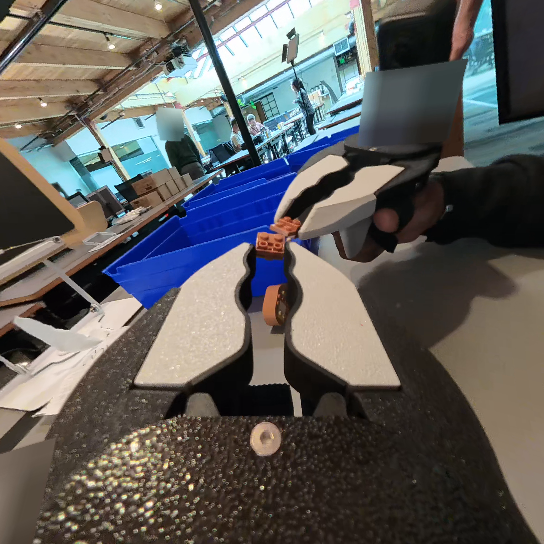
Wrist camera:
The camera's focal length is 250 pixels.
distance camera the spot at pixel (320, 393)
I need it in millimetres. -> 69 mm
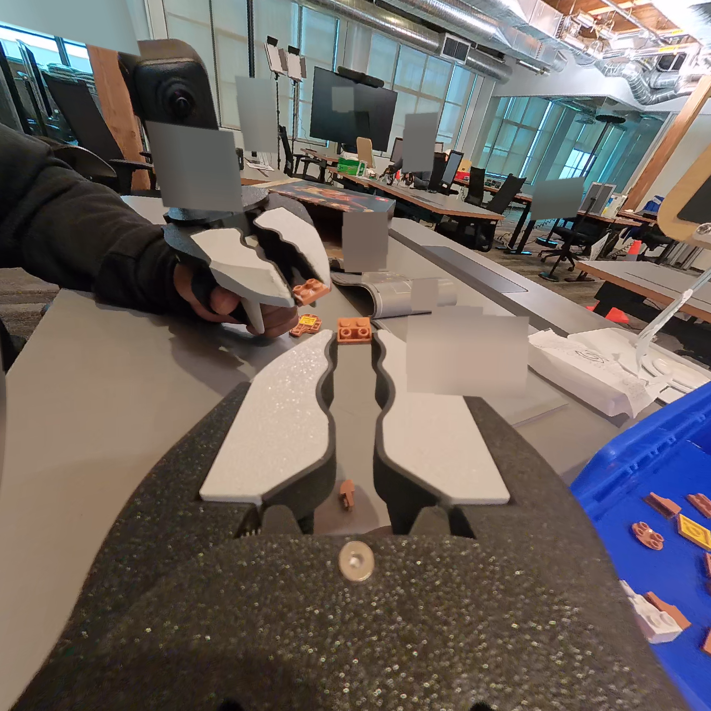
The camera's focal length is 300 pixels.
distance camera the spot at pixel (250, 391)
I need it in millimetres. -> 91 mm
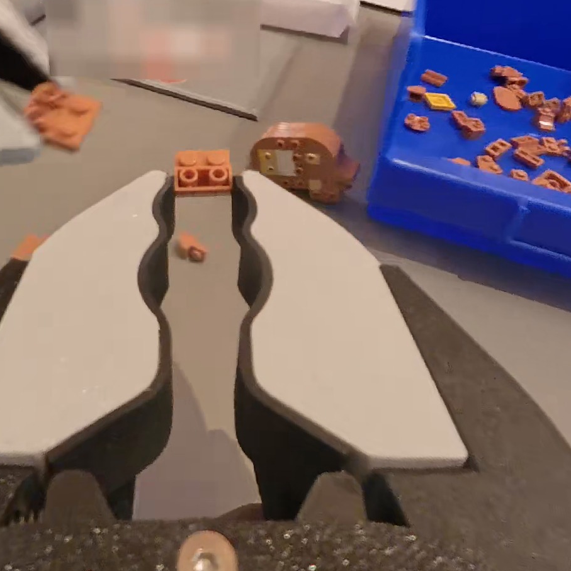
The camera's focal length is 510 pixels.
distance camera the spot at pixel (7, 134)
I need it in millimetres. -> 101 mm
